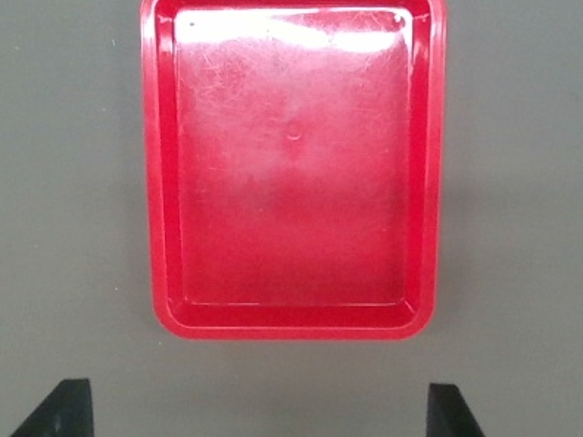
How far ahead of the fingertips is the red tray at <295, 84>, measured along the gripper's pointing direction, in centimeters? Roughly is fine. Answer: Roughly 38 centimeters
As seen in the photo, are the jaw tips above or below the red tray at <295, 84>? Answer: Below
